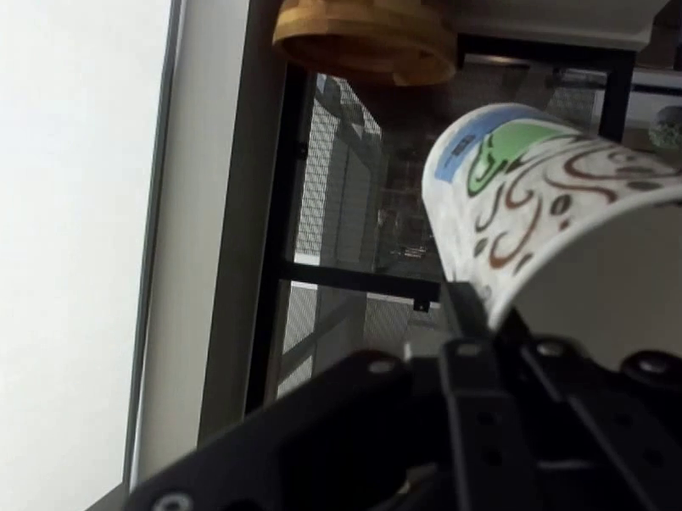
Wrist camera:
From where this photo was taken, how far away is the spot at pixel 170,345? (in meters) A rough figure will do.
1.03 meters
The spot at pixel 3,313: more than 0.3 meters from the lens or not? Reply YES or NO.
YES
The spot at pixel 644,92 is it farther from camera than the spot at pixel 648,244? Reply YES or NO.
YES
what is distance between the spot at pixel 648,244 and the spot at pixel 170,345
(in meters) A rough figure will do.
0.93 meters
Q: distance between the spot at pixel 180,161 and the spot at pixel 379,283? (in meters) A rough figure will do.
0.47 meters
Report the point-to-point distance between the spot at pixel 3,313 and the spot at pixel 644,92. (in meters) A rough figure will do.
1.70 meters
